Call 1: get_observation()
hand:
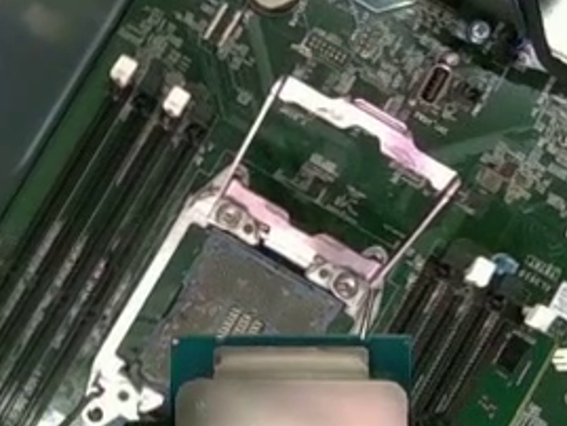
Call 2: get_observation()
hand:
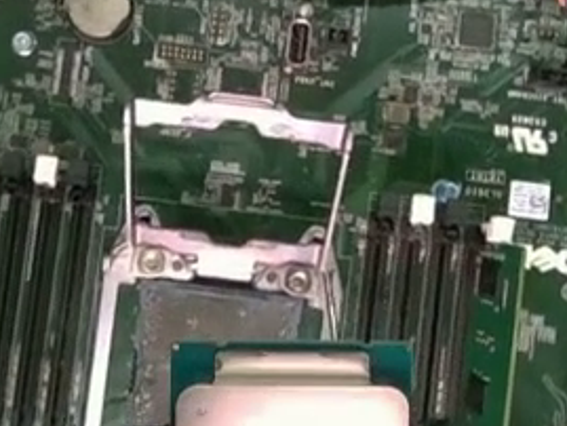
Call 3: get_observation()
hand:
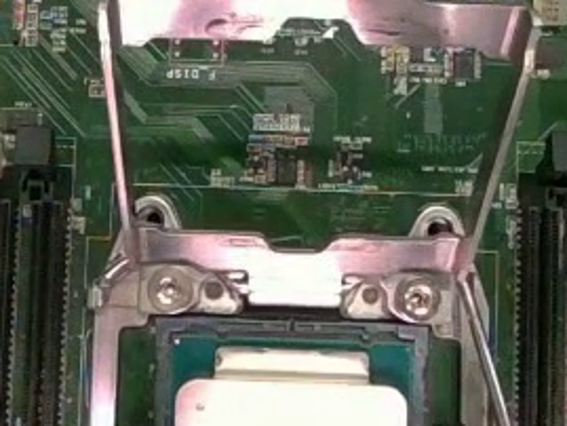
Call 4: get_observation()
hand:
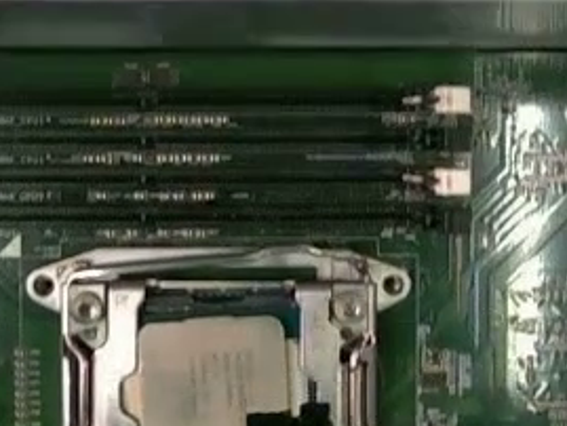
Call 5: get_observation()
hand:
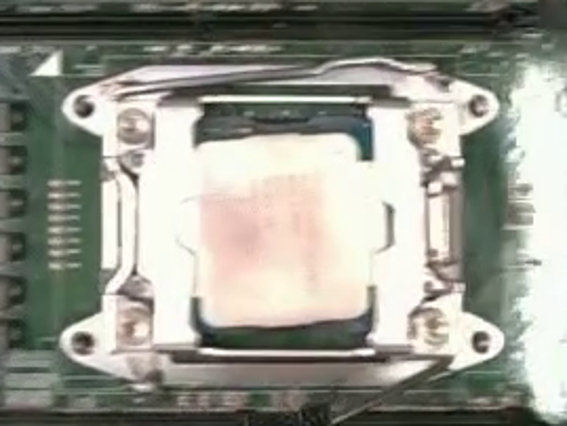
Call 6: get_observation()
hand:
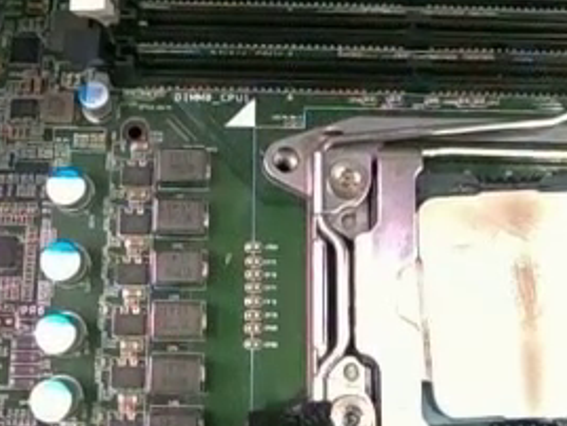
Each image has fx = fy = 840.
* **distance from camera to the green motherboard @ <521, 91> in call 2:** 11 inches
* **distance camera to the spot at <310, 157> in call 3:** 6 inches
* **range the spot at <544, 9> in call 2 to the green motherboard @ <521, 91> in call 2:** 1 inch
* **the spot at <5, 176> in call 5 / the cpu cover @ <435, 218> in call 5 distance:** 4 inches
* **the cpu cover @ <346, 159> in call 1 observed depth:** 12 inches
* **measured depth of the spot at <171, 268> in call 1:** 11 inches
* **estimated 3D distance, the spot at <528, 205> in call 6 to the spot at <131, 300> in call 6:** 3 inches
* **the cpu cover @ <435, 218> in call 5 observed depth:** 8 inches
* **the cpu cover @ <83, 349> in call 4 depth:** 9 inches
